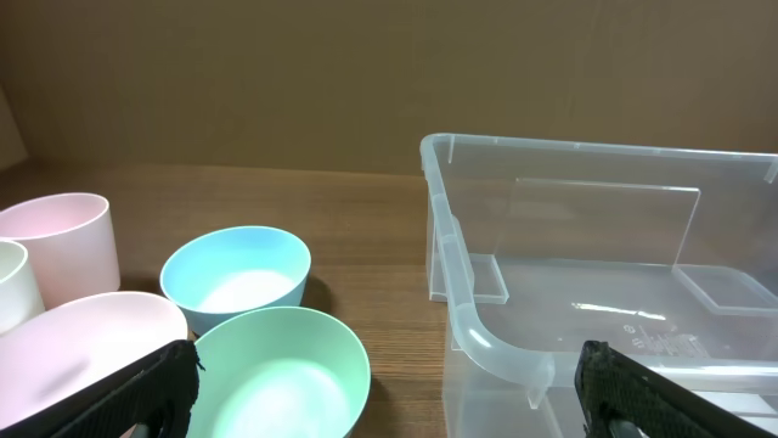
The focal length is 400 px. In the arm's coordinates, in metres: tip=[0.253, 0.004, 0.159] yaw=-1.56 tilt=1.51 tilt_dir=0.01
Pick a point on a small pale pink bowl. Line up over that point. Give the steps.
Small pale pink bowl: pixel (90, 336)
Where the gripper would land: below the image
Offset right in the image ≈ -0.209 m
Offset up in the image ≈ 0.141 m
Image right, in the arm's axes = (cos(yaw), sin(yaw)) = (cos(-1.56), sin(-1.56)) = (0.011, -1.000)
Image up, in the arm's axes = (-sin(yaw), cos(yaw)) = (1.000, 0.011)
Move = offset right × image right + offset up × image up = -0.209 × (0.011, -1.000) + 0.141 × (1.000, 0.011) = (0.139, 0.211) m
Goal = tip + move = (0.253, 0.004) + (0.139, 0.211) = (0.392, 0.215) m
Length of the move = √(0.139² + 0.211²) = 0.253 m
Lined up before moving (within 0.02 m)? 0.253 ≥ 0.02, so no
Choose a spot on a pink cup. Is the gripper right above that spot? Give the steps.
Pink cup: pixel (79, 257)
Where the gripper would land: below the image
Offset right in the image ≈ -0.235 m
Offset up in the image ≈ 0.186 m
Image right, in the arm's axes = (cos(yaw), sin(yaw)) = (cos(-1.56), sin(-1.56)) = (0.011, -1.000)
Image up, in the arm's axes = (-sin(yaw), cos(yaw)) = (1.000, 0.011)
Move = offset right × image right + offset up × image up = -0.235 × (0.011, -1.000) + 0.186 × (1.000, 0.011) = (0.183, 0.237) m
Goal = tip + move = (0.253, 0.004) + (0.183, 0.237) = (0.436, 0.241) m
Length of the move = √(0.183² + 0.237²) = 0.299 m
Lined up (within 0.02 m)? 0.299 ≥ 0.02, so no
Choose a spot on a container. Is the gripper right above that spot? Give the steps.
Container: pixel (603, 242)
Where the gripper would land: below the image
Offset right in the image ≈ 0.238 m
Offset up in the image ≈ 0.287 m
Image right, in the arm's axes = (cos(yaw), sin(yaw)) = (cos(-1.56), sin(-1.56)) = (0.011, -1.000)
Image up, in the arm's axes = (-sin(yaw), cos(yaw)) = (1.000, 0.011)
Move = offset right × image right + offset up × image up = 0.238 × (0.011, -1.000) + 0.287 × (1.000, 0.011) = (0.290, -0.235) m
Goal = tip + move = (0.253, 0.004) + (0.290, -0.235) = (0.543, -0.231) m
Length of the move = √(0.290² + (-0.235)²) = 0.373 m
Lined up (within 0.02 m)? 0.373 ≥ 0.02, so no
